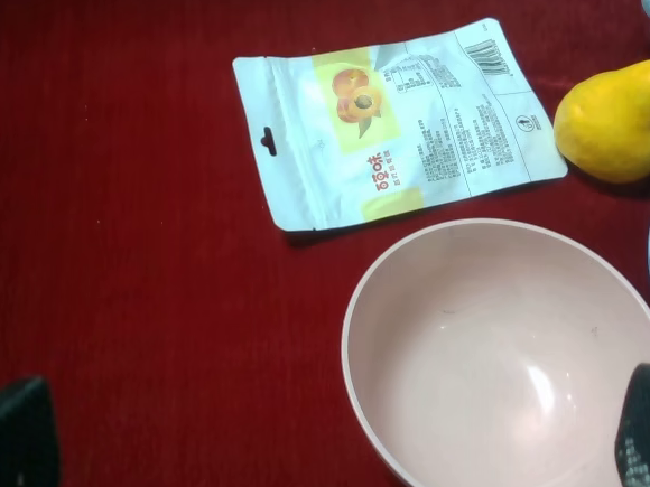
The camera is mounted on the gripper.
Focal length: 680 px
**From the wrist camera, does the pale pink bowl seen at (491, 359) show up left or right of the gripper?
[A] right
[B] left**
A

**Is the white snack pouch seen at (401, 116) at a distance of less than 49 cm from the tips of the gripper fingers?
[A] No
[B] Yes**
B

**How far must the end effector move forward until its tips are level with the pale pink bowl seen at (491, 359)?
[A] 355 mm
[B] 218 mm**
B

